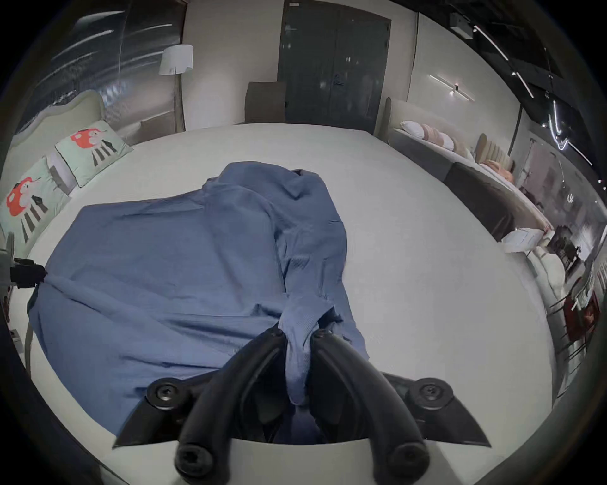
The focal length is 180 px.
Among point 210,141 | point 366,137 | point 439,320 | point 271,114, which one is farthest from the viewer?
point 271,114

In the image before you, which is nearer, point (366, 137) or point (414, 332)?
point (414, 332)

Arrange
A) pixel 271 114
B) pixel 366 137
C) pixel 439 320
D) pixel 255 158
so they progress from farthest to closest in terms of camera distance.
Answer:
pixel 271 114
pixel 366 137
pixel 255 158
pixel 439 320

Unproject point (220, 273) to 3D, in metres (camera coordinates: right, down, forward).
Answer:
(-0.076, 0.027, 0.151)

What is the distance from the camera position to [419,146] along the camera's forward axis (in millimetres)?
1501

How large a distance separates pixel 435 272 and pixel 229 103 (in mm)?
2708

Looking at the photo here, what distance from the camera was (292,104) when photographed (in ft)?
6.371

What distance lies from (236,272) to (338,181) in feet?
0.846

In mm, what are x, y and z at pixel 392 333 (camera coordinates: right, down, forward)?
(78, 78, 131)

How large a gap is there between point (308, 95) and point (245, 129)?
1892 mm

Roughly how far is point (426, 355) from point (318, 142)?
2.037ft

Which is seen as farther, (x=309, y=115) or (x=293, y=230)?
(x=309, y=115)

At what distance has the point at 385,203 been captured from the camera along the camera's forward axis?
0.929 feet

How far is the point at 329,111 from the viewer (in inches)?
80.67

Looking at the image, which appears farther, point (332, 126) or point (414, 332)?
point (332, 126)

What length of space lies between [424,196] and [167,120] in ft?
8.699

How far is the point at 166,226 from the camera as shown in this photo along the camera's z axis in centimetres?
18.4

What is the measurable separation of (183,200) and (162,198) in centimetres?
7.0

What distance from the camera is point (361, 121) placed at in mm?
2148

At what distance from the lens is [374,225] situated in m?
0.235

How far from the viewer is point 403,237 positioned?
224mm

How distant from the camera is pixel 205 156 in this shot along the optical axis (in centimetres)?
40.7

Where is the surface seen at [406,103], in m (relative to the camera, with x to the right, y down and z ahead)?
(1.448, -1.977, 1.751)
